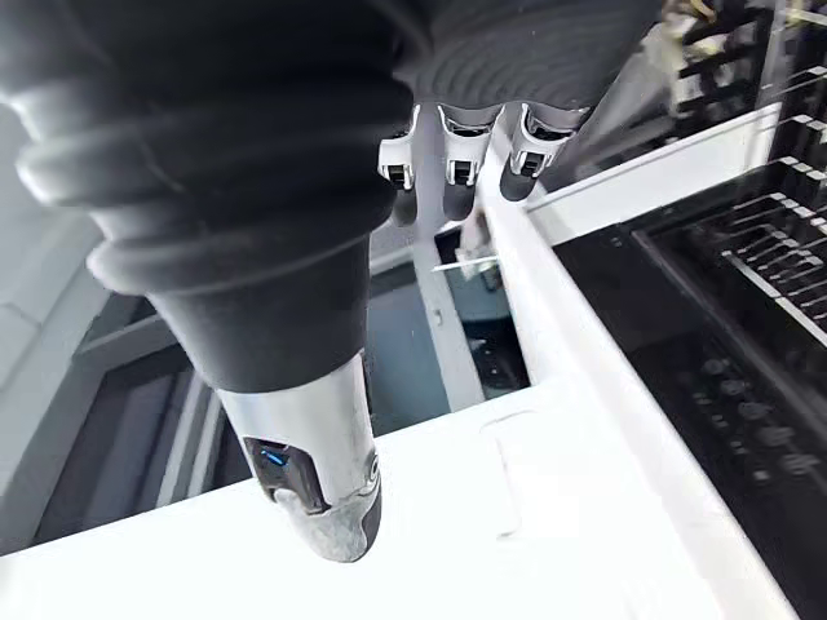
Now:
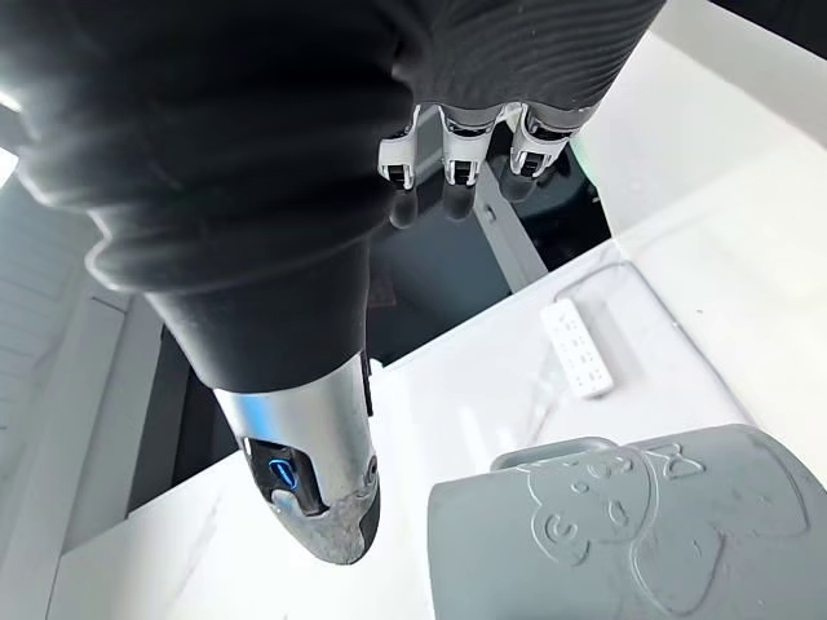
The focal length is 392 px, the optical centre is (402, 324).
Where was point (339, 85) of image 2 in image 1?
on the gripper
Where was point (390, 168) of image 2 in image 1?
on the gripper
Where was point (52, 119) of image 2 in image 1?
on the gripper
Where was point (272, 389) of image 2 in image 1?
on the gripper
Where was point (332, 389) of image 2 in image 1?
on the gripper
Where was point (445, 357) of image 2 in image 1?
hidden
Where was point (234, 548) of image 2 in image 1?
out of view
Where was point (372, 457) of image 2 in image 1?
on the gripper
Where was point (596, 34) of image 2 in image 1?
on the gripper
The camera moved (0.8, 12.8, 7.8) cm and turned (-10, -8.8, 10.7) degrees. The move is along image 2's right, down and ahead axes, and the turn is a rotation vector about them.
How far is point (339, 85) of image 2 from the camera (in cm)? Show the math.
Same point in image 1: it moves with the camera, so can't triangulate
Depth ≈ 4.9 cm
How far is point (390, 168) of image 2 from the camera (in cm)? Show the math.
Same point in image 1: it moves with the camera, so can't triangulate
Depth ≈ 14.6 cm
